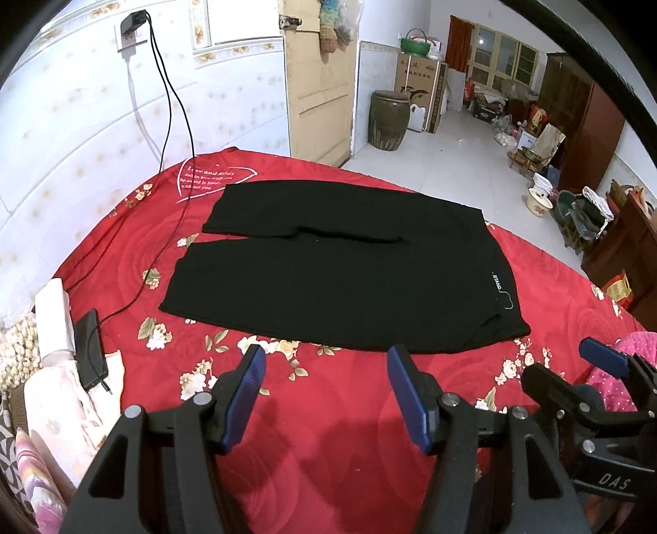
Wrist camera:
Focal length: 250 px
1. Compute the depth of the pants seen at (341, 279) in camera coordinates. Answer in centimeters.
Roughly 38.3 cm.
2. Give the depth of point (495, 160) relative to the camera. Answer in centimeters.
Roughly 207.6 cm.
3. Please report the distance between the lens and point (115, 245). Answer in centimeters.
Roughly 42.0 cm.
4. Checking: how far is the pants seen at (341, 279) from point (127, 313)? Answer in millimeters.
Roughly 380 mm.
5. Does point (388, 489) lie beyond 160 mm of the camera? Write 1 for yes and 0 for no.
1
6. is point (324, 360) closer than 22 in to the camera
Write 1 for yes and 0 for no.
1
